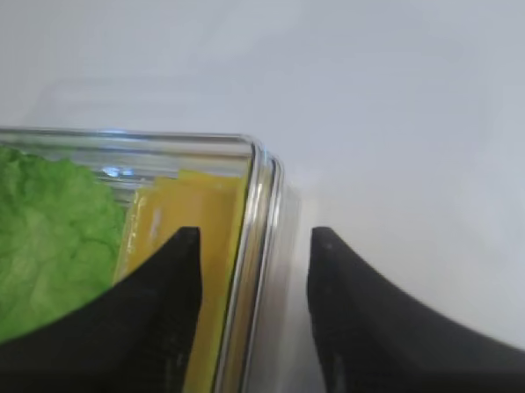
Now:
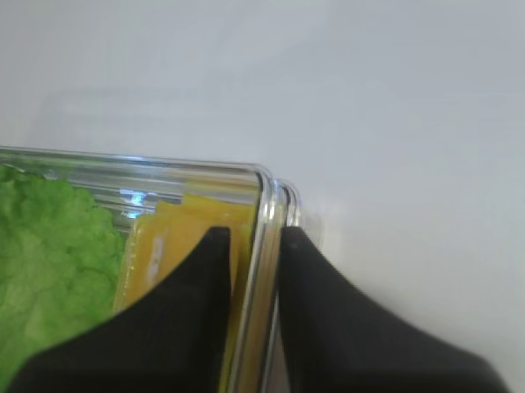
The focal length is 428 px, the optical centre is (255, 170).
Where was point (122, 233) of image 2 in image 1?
[122, 207]
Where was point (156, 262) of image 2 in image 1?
[156, 229]
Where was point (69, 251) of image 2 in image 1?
[71, 225]
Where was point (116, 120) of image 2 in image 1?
[111, 108]
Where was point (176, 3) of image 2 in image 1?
[166, 3]
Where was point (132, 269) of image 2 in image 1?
[133, 236]
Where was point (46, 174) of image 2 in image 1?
[49, 155]
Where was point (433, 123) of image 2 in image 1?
[394, 108]
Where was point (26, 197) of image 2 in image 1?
[30, 177]
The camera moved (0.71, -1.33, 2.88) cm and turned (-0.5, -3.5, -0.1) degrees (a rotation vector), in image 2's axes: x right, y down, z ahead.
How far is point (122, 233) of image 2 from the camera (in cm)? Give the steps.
Same point in image 1: (122, 207)
Lens distortion: small
Without the rotation = (122, 207) rotated by (0.5, 3.5, 0.1) degrees = (150, 202)
Parallax in y = 202 - 233 = -31 px
Pixels from centre = 202 - 170 = 32 px
Depth = (focal length * move down - pixels from centre * move ahead) / parallax = (428 * (-1.33) - 32 * 2.88) / (-31) = (-569.24 - 92.16) / (-31) = -661.4 / (-31) = 21.3 cm
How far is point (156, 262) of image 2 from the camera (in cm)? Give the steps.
Same point in image 1: (156, 229)
Lens distortion: small
Without the rotation = (156, 229) rotated by (0.5, 3.5, 0.1) degrees = (183, 224)
Parallax in y = 224 - 262 = -38 px
Pixels from centre = 224 - 170 = 54 px
Depth = (focal length * move down - pixels from centre * move ahead) / parallax = (428 * (-1.33) - 54 * 2.88) / (-38) = (-569.24 - 155.52) / (-38) = -724.76 / (-38) = 19.1 cm
